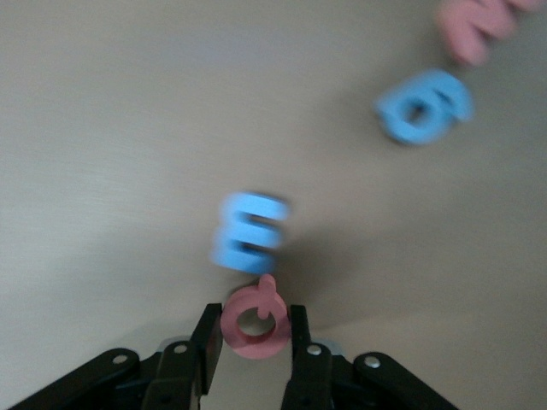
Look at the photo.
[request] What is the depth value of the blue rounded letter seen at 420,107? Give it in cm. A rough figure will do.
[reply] It's 14 centimeters away.
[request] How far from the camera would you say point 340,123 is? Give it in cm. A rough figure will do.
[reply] About 15 centimeters from the camera.
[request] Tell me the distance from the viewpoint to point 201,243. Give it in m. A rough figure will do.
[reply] The depth is 0.16 meters.
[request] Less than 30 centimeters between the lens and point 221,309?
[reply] Yes.
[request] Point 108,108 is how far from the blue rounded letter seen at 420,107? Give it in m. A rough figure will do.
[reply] My estimate is 0.14 meters.
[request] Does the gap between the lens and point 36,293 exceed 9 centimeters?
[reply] Yes.
